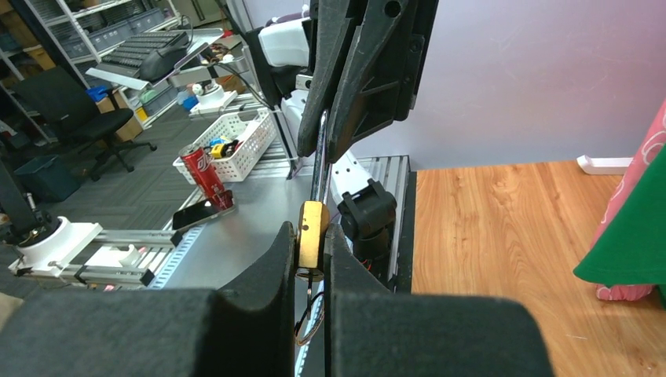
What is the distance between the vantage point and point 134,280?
70.5 centimetres

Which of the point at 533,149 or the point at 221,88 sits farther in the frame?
the point at 221,88

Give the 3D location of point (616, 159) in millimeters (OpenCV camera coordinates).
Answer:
(542, -50, 632)

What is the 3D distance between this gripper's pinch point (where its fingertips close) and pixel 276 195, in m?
0.707

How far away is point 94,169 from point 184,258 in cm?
327.0

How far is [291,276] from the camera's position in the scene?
0.086 meters

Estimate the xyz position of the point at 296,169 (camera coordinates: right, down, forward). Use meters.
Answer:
(-0.089, -0.046, 0.905)

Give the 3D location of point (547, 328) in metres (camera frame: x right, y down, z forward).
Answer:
(0.291, 0.191, 0.448)

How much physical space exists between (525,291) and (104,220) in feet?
9.620

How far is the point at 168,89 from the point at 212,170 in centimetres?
409.0

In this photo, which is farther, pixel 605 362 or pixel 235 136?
pixel 235 136

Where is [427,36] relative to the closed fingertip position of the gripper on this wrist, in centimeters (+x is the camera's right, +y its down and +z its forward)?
(6.2, -10.6, 4.5)

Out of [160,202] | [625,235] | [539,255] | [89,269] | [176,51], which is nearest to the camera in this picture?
[625,235]

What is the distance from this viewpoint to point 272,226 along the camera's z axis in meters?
0.751

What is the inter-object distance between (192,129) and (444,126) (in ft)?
11.217

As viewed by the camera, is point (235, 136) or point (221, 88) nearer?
point (235, 136)

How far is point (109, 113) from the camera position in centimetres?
335.4

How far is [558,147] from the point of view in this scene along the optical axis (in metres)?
0.727

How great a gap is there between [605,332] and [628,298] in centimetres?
6.1

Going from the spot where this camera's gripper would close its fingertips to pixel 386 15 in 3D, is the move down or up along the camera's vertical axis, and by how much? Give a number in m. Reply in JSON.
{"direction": "up", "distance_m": 0.102}

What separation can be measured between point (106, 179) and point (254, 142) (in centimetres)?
292.7

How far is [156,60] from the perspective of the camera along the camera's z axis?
1.937 ft

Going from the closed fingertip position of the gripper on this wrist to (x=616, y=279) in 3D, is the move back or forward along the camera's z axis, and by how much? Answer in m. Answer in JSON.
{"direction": "forward", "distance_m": 0.213}

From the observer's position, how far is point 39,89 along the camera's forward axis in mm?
3043

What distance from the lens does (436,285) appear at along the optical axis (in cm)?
54.0

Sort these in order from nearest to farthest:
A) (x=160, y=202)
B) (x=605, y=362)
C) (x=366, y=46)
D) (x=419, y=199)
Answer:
(x=366, y=46), (x=605, y=362), (x=419, y=199), (x=160, y=202)

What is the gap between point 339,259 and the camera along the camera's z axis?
0.099m
